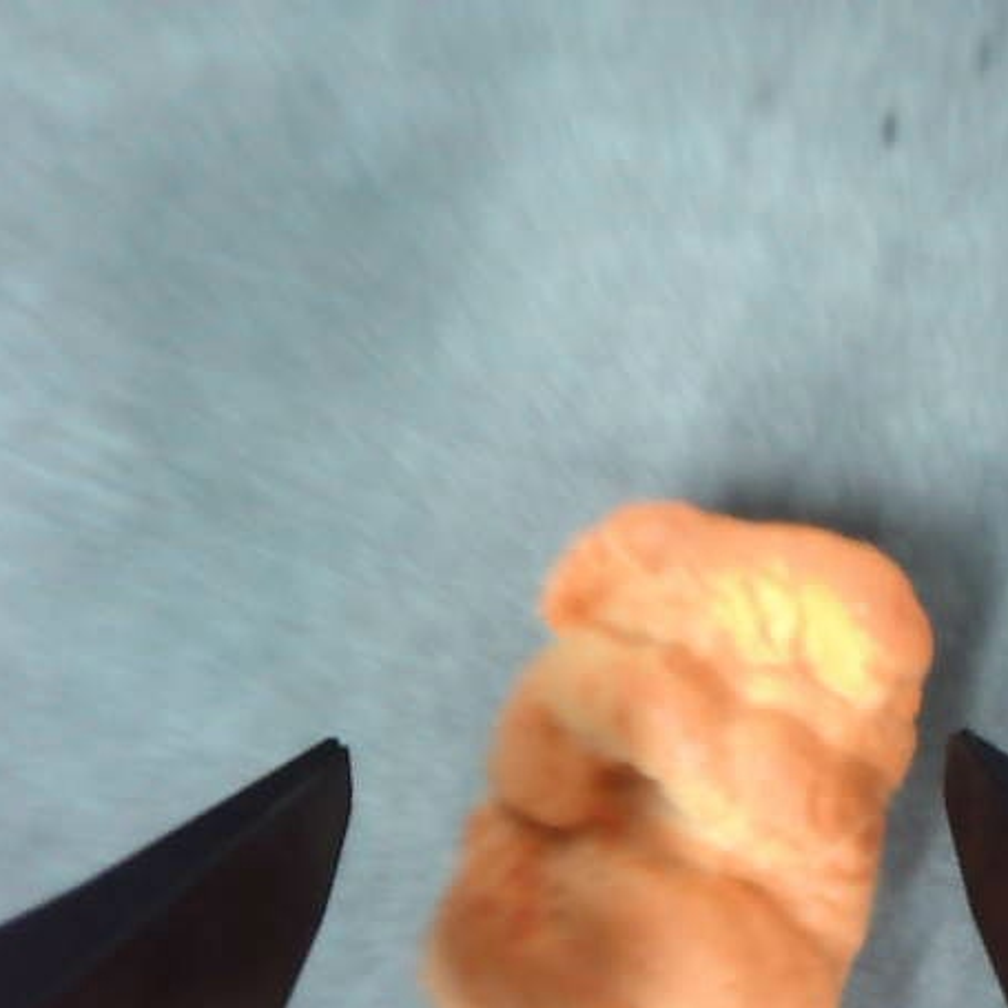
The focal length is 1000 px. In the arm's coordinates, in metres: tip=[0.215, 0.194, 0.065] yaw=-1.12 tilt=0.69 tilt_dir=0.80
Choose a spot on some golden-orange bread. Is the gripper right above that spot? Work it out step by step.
Golden-orange bread: pixel (661, 891)
Spot straight below the gripper: (656, 768)
Offset right in the picture ≈ 0.001 m
Offset up in the picture ≈ -0.014 m
Picture right, in the arm's axes = (cos(yaw), sin(yaw)) = (cos(-1.12), sin(-1.12)) = (0.436, -0.900)
Picture up, in the arm's axes = (-sin(yaw), cos(yaw)) = (0.900, 0.436)
Move = offset right × picture right + offset up × picture up = 0.001 × (0.436, -0.900) + (-0.014) × (0.900, 0.436) = (-0.012, -0.007) m
New position = tip + move = (0.215, 0.194) + (-0.012, -0.007) = (0.203, 0.187) m
Length of the move = √((-0.012)² + (-0.007)²) = 0.014 m
Lined up (within 0.02 m)? 0.014 < 0.02, so yes
